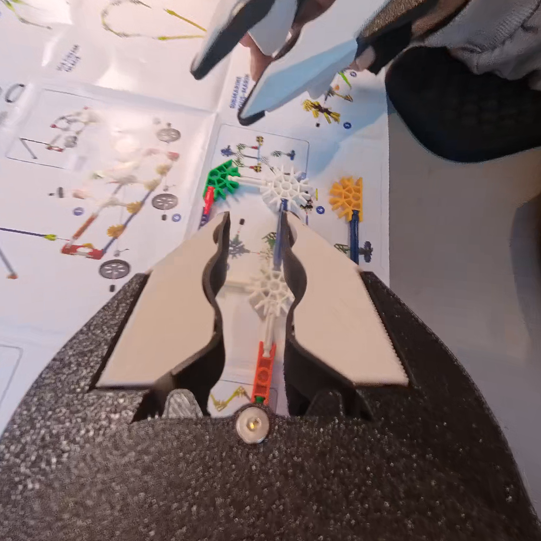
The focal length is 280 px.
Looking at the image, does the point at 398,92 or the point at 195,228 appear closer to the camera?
the point at 195,228

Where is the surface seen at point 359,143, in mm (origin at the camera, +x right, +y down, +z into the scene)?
(74, -109, 232)

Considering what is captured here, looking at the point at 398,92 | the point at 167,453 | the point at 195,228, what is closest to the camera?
the point at 167,453

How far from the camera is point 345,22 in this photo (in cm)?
12.3

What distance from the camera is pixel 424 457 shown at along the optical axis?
0.052 metres

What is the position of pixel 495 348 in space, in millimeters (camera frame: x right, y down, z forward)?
(148, 50, 198)

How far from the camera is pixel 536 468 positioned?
7.11 inches

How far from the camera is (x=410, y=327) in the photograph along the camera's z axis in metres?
0.080

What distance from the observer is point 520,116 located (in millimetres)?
235

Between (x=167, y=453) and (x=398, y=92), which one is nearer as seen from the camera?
(x=167, y=453)

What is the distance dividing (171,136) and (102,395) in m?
0.203

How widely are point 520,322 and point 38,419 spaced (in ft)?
0.862

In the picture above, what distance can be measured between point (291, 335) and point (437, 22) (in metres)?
0.239

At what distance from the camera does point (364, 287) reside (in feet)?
0.301

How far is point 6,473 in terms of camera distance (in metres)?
0.051

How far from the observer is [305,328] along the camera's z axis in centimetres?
7.8

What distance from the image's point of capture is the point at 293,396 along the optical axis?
17.4 cm

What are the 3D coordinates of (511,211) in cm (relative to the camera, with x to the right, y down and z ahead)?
(19.3, -4.9, 23.1)

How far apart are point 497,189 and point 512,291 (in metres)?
0.088

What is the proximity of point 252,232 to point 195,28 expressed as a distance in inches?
8.28

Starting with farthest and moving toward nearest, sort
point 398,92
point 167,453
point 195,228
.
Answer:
point 398,92 > point 195,228 > point 167,453

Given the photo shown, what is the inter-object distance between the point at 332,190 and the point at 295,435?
0.615 ft
